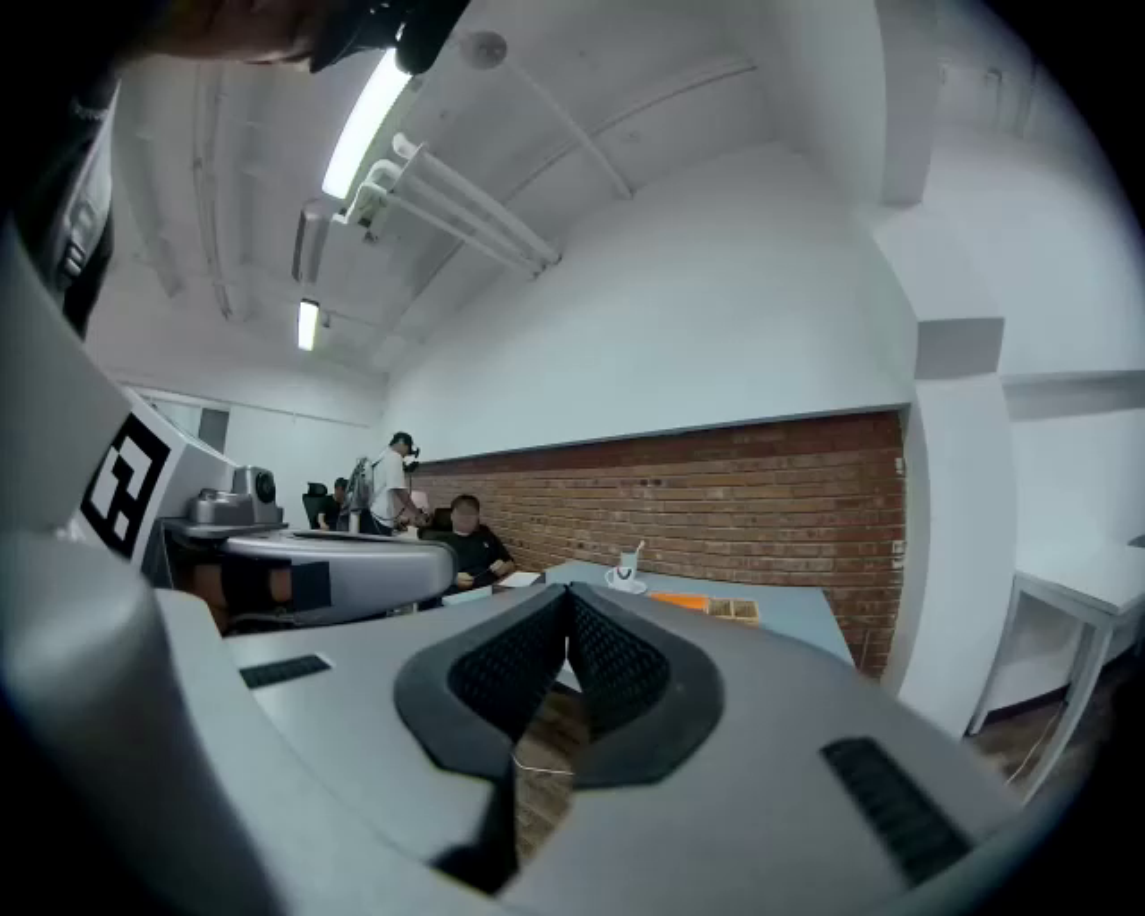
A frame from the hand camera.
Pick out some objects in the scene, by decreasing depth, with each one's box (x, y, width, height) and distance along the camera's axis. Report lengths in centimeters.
1. white cup: [605, 565, 34, 27]; 94.0 cm
2. white table: [546, 560, 307, 106]; 60.4 cm

